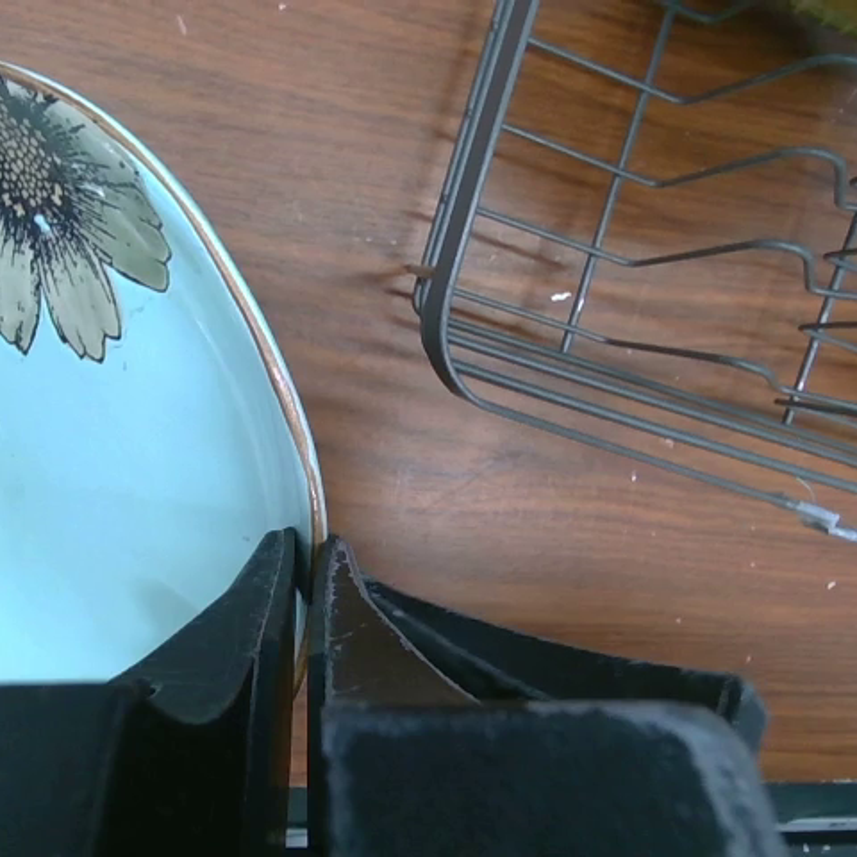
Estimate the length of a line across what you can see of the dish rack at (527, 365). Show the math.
True size ≈ 16.4 cm
Opposite edges: (641, 462), (768, 71)
Apparent size = √((768 - 641)² + (462 - 71)²) = 411 px
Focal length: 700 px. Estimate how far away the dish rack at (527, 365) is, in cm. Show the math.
Depth = focal length × true size / apparent size = 700 × 16.4 / 411 = 27.9 cm
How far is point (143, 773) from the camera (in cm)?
4.0
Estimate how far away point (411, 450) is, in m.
0.28
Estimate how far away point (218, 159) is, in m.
0.25
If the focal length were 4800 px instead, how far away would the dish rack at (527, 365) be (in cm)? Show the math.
Depth = focal length × true size / apparent size = 4800 × 16.4 / 411 = 191.5 cm
